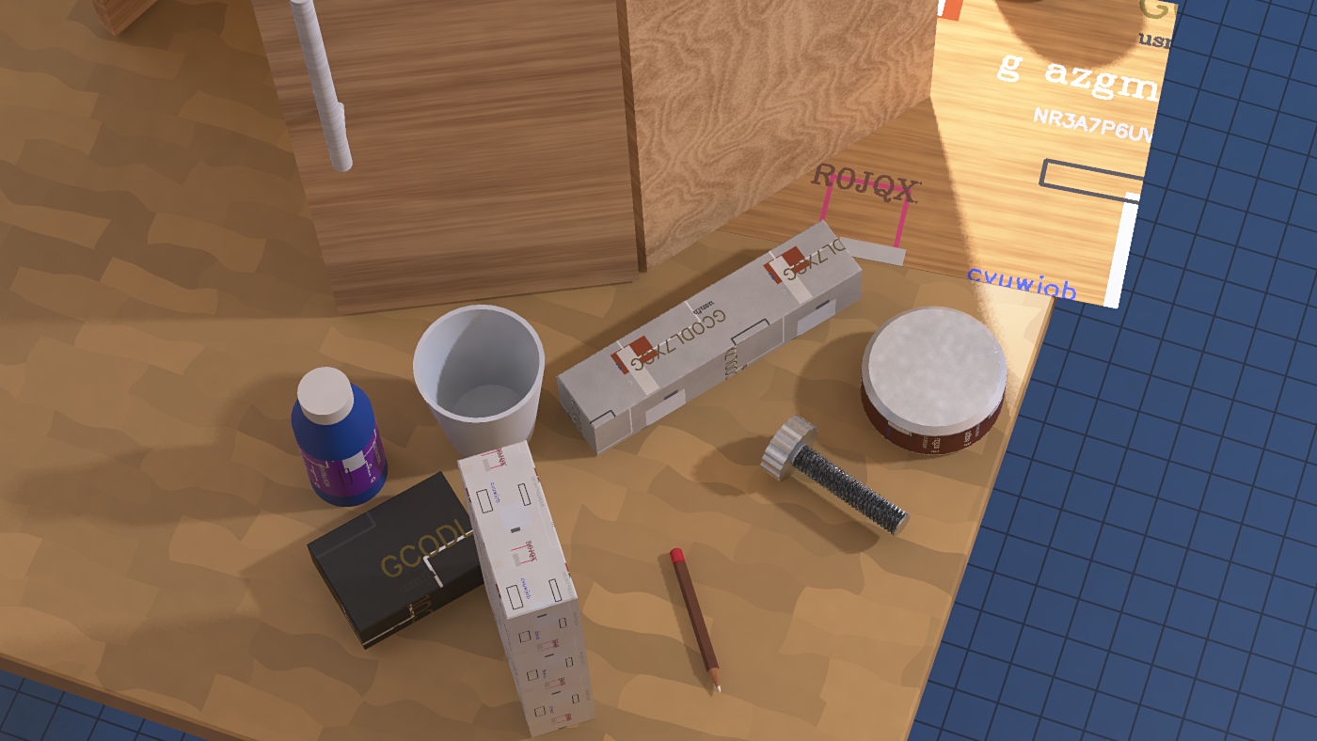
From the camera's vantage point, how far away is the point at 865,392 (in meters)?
1.746

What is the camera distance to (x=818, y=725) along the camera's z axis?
1688mm

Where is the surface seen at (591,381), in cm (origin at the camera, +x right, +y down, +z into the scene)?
(-3.9, 0.6, 174.6)

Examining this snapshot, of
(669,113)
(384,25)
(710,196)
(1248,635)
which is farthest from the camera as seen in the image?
(1248,635)

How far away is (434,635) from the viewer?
5.643ft

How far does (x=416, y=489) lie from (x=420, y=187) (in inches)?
6.99

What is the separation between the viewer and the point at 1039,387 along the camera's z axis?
264.0 cm

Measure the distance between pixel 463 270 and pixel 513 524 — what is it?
0.270m

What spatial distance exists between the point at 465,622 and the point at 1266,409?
111.4cm

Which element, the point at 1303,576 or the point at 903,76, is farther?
the point at 1303,576

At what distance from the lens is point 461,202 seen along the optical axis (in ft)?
5.603

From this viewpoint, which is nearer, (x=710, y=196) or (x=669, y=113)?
(x=669, y=113)

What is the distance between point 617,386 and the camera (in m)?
1.744

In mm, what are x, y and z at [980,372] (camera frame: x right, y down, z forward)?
(188, 1, 1744)

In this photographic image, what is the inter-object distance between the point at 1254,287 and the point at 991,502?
321 mm

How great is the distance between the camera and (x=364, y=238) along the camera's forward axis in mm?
1732

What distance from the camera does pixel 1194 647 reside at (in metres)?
2.527

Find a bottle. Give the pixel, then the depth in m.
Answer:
(339, 438), 1.685 m
